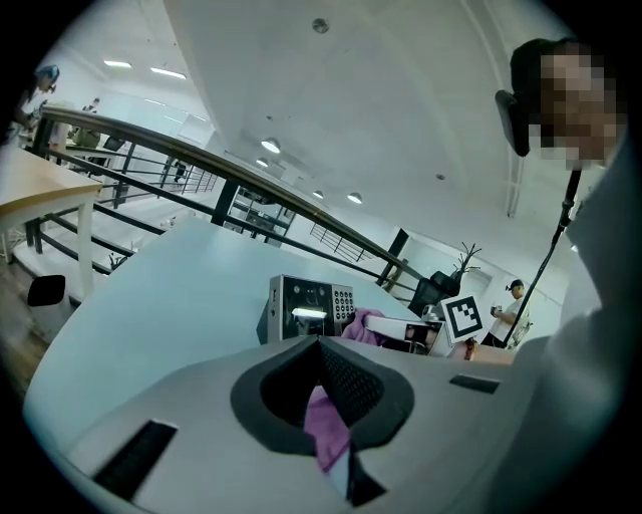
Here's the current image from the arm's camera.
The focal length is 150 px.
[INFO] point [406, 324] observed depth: 201 millimeters.
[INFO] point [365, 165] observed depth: 3542 millimeters.
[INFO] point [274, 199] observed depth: 689 millimeters.
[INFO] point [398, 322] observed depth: 209 millimeters.
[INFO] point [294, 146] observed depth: 4009 millimeters.
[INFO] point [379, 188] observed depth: 3972 millimeters.
